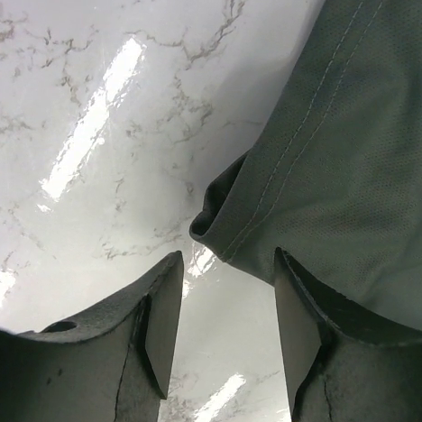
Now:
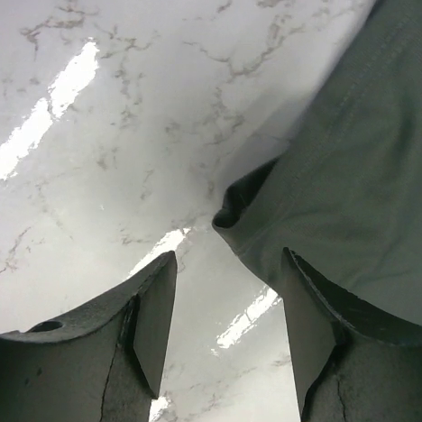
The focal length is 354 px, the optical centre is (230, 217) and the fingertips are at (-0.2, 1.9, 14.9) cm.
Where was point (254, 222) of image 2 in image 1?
[233, 223]
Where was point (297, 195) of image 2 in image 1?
[282, 185]
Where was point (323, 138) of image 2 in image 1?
[303, 116]
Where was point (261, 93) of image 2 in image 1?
[228, 74]
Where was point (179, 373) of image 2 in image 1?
[194, 382]
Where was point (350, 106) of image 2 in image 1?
[337, 71]
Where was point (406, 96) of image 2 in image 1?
[409, 46]
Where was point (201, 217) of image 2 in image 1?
[186, 222]
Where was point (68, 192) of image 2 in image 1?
[42, 213]
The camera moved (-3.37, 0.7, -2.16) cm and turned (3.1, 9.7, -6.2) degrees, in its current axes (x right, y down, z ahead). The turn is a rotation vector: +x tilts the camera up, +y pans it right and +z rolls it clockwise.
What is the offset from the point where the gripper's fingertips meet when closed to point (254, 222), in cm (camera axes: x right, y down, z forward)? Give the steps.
Match in image 1: (233, 223)
Lens distortion: small
Corrected for the turn = (233, 223) rotated by (-3.1, -9.7, 6.2) degrees = (171, 239)
Shift in x = 171 - 254 = -83 px
Pixels from centre = 171 - 230 = -59 px
Depth = (focal length · move right - pixels from centre · move ahead) / shift = (354 · (-3.37) - (-59) · (-2.16)) / (-83) = (-1192.98 - 127.44) / (-83) = -1320.42 / (-83) = 15.9 cm
Right of the camera = (x - centre x) · depth / focal length = (254 - 230) · 15.9 / 354 = 1.1 cm
Down from the camera = (y - centre y) · depth / focal length = (222 - 217) · 15.9 / 354 = 0.2 cm
From the fingertips = (right, down, depth) - fingertips = (1.1, 0.2, 15.9) - (-0.2, 1.9, 14.9) = (1.3, -1.7, 1.0) cm
Would the fingertips close on that exact spot? no
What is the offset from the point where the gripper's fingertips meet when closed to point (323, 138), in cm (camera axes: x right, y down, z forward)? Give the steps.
Match in image 1: (303, 116)
Lens distortion: small
Corrected for the turn = (303, 116) rotated by (-3.1, -9.7, 6.2) degrees = (251, 143)
Shift in x = 251 - 323 = -72 px
Pixels from centre = 251 - 230 = 21 px
Depth = (focal length · move right - pixels from centre · move ahead) / shift = (354 · (-3.37) - 21 · (-2.16)) / (-72) = (-1192.98 - (-45.36)) / (-72) = -1147.62 / (-72) = 15.9 cm
Right of the camera = (x - centre x) · depth / focal length = (323 - 230) · 15.9 / 354 = 4.2 cm
Down from the camera = (y - centre y) · depth / focal length = (138 - 217) · 15.9 / 354 = -3.5 cm
From the fingertips = (right, down, depth) - fingertips = (4.2, -3.5, 15.9) - (-0.2, 1.9, 14.9) = (4.4, -5.4, 1.0) cm
Would the fingertips close on that exact spot? no
